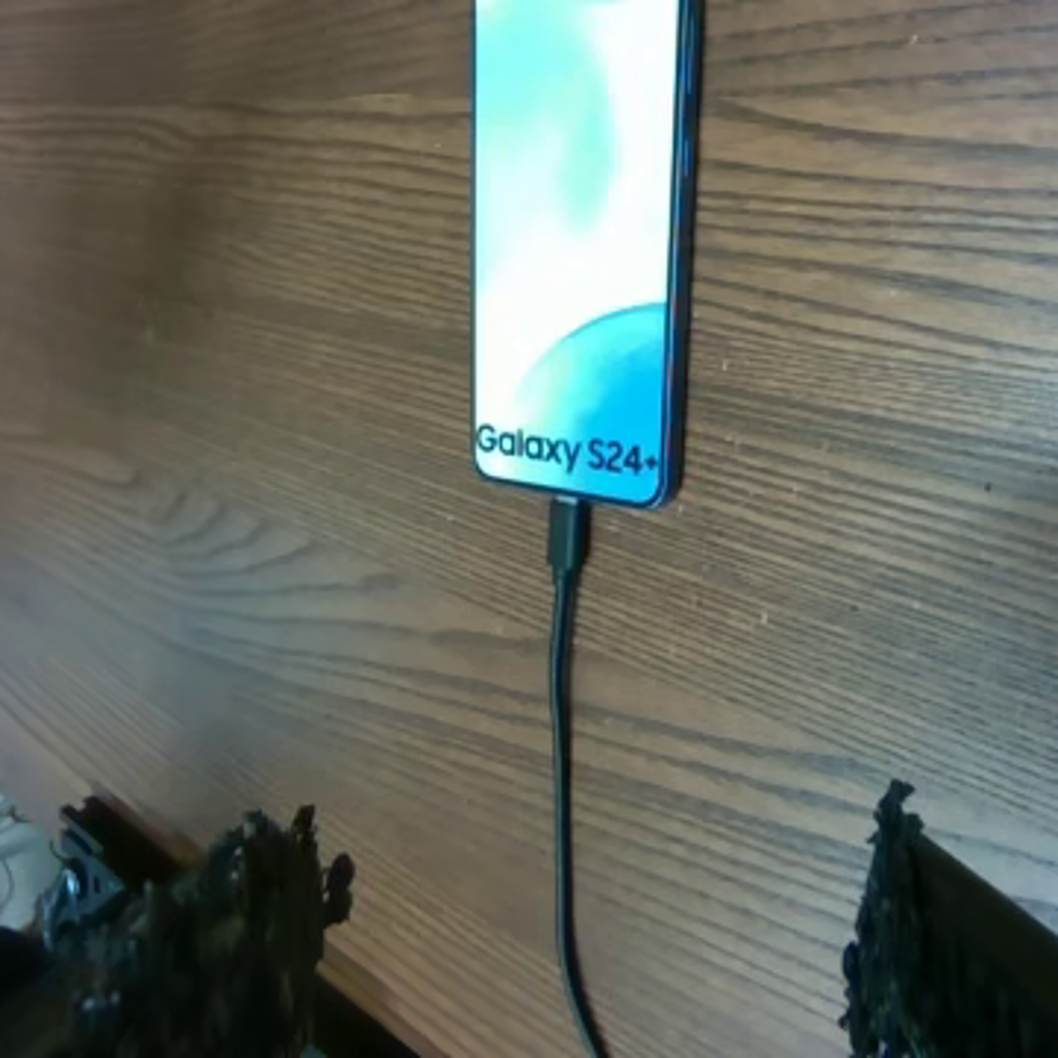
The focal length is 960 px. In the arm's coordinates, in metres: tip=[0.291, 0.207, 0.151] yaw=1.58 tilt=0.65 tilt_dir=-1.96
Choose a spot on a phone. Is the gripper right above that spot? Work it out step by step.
Phone: pixel (586, 92)
Going straight down, the gripper lands at: (998, 565)
Error right in the image ~ -0.116 m
Error up in the image ~ 0.119 m
Image right, in the arm's axes = (cos(yaw), sin(yaw)) = (cos(1.58), sin(1.58)) = (-0.009, 1.000)
Image up, in the arm's axes = (-sin(yaw), cos(yaw)) = (-1.000, -0.009)
Move = error right * image right + error up * image up = -0.116 * (-0.009, 1.000) + 0.119 * (-1.000, -0.009) = (-0.118, -0.117) m
New position = tip + move = (0.291, 0.207) + (-0.118, -0.117) = (0.173, 0.090) m
Length of the move = sqrt((-0.118)**2 + (-0.117)**2) = 0.166 m
Lined up (within 0.02 m)? 0.166 >= 0.02, so no
